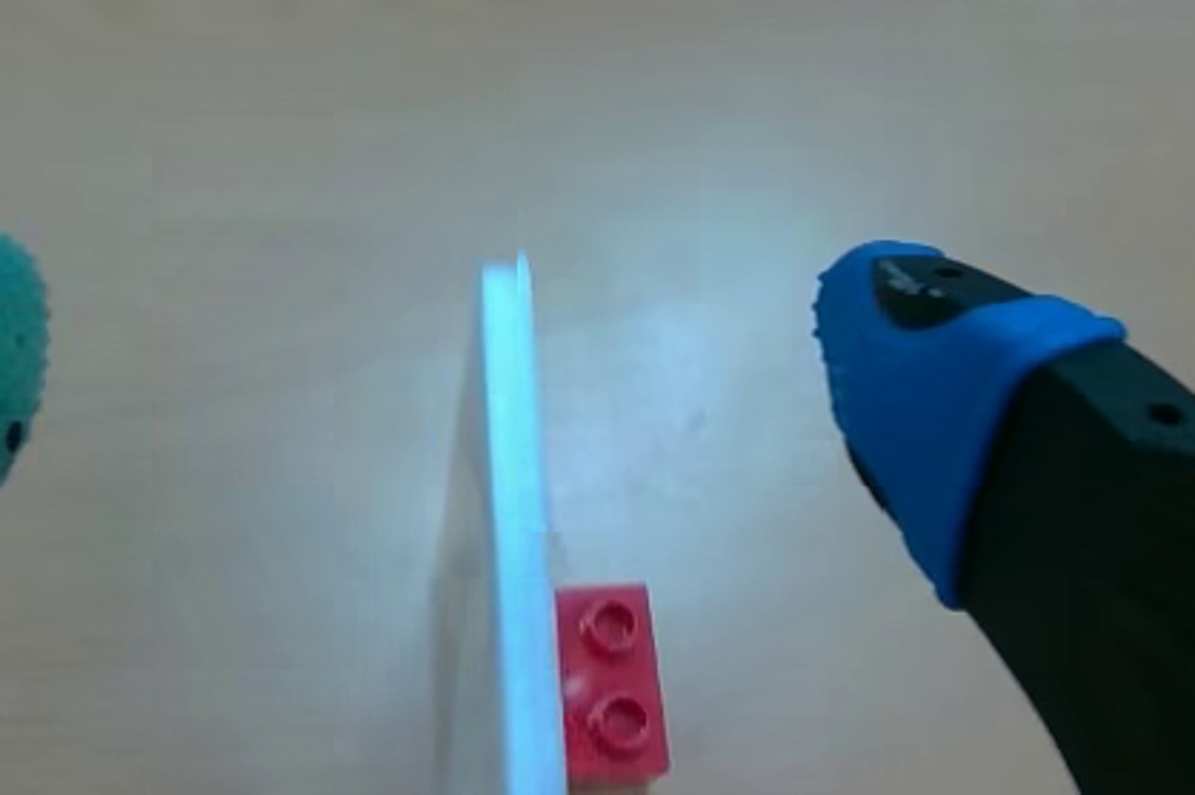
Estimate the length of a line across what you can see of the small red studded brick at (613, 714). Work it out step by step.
True size ≈ 3.5 cm
Edges: (603, 584), (619, 786)
Apparent size = √((619 - 603)² + (786 - 584)²) = 203 px
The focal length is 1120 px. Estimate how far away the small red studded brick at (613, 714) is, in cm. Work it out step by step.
Distance from the camera = focal length · true size / apparent size = 1120 · 3.5 / 203 = 19.3 cm
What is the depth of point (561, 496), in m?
0.242
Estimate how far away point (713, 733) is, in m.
0.218
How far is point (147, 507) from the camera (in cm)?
23.3
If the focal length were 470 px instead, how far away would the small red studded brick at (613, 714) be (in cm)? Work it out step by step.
Distance from the camera = focal length · true size / apparent size = 470 · 3.5 / 203 = 8.1 cm
